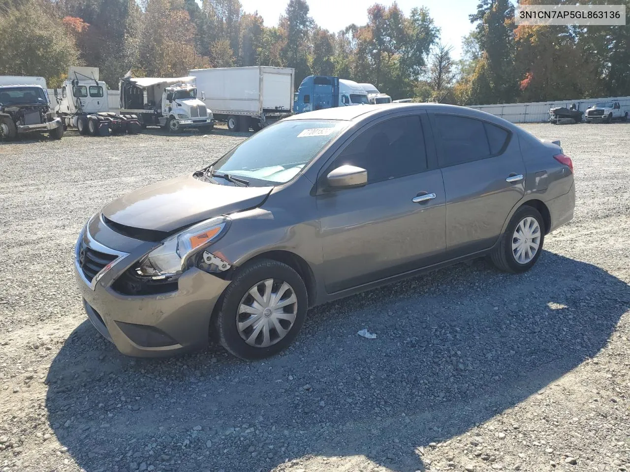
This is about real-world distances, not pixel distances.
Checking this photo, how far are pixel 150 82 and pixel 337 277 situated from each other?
3028 cm

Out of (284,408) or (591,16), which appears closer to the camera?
(284,408)

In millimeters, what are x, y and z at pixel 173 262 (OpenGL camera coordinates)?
(-916, -174, -3340)

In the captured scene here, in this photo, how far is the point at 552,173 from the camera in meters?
5.38

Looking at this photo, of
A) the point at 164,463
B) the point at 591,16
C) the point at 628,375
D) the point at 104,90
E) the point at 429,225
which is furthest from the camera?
the point at 591,16

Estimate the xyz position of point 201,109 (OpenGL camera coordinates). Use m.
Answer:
(-6.39, 7.11, -28.94)

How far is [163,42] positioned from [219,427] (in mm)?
53352

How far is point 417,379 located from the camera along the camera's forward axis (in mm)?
3471

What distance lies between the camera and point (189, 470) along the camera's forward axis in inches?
104

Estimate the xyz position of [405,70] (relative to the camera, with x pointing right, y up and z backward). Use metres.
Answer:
(12.72, 23.32, -72.62)

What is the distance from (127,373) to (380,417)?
1769mm

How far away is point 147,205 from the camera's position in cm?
390

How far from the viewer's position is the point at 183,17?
191 ft

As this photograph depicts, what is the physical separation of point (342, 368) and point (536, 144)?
11.0 ft

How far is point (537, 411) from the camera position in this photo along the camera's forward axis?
3.11 meters

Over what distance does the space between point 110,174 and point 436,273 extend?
967 cm

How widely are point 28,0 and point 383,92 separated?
41725 mm

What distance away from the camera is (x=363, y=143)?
13.9 ft

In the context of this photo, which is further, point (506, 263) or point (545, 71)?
point (545, 71)

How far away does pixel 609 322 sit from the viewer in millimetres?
4270

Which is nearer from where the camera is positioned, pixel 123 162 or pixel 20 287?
pixel 20 287

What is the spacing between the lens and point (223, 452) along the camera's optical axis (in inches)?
110

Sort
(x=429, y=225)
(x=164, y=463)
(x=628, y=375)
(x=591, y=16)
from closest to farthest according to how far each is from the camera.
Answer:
1. (x=164, y=463)
2. (x=628, y=375)
3. (x=429, y=225)
4. (x=591, y=16)
